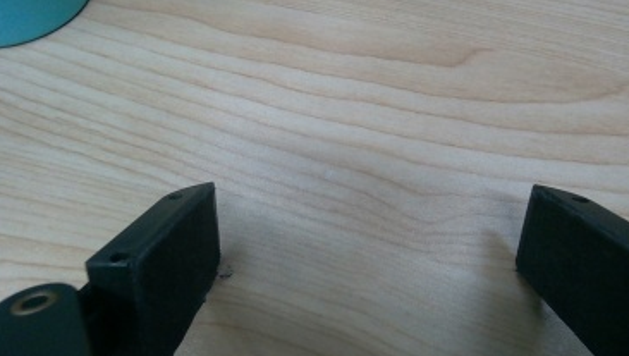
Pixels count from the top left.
Looking through the camera, the teal cup at pixel <19, 9> is about 5 inches away.
Along the camera's viewing axis, the point at <404, 131> is 5 inches out.
Measured point to point, the point at <464, 116> and the teal cup at pixel <19, 9> are 6 inches apart.
Comparing the point at <545, 12> with the point at <119, 208>, the nearer to the camera is the point at <119, 208>.
Going straight from the point at <545, 12> to the point at <119, 208> covers 7 inches.
Straight-line distance, the point at <229, 157> to the point at <421, 202>: 2 inches.
The photo places the point at <421, 202> at a depth of 4 inches.
From where the picture was taken, the point at <287, 43> is about 6 inches away.
